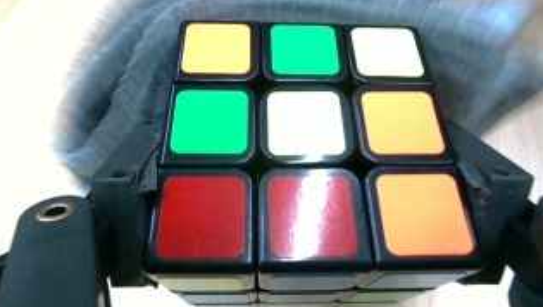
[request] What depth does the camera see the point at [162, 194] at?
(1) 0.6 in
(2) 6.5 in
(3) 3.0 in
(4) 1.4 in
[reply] 3
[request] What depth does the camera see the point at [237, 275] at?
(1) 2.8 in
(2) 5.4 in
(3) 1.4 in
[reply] 1
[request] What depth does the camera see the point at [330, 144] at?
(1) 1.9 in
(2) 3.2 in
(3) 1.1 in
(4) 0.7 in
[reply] 2
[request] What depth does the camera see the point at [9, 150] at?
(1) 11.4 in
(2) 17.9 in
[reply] 1
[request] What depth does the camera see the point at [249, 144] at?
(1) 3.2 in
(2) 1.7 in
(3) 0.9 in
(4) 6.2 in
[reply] 1
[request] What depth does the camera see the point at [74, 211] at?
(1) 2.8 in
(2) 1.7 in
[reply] 1
